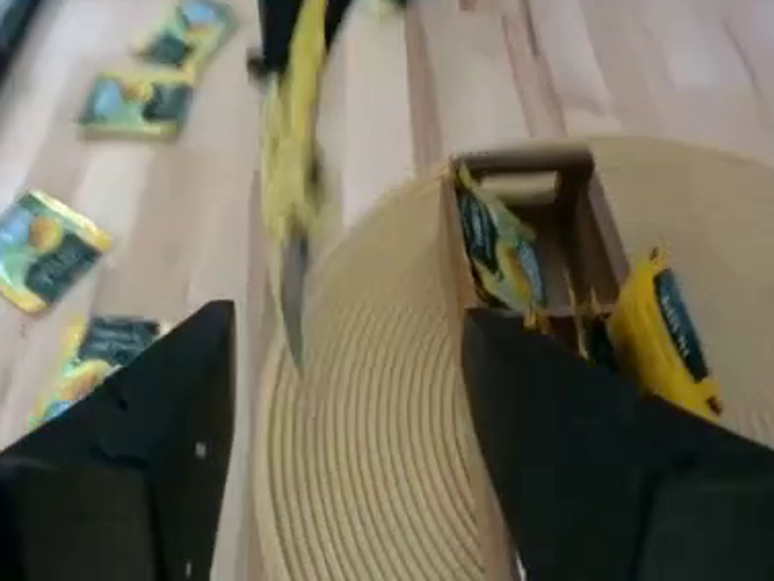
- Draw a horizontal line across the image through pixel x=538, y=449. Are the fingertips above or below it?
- Above.
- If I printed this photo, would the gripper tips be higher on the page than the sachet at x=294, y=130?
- No.
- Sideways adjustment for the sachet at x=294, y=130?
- Left by 11 millimetres.
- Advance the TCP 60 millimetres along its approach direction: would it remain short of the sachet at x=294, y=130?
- No.
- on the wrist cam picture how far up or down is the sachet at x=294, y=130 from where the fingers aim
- Up by 28 millimetres.
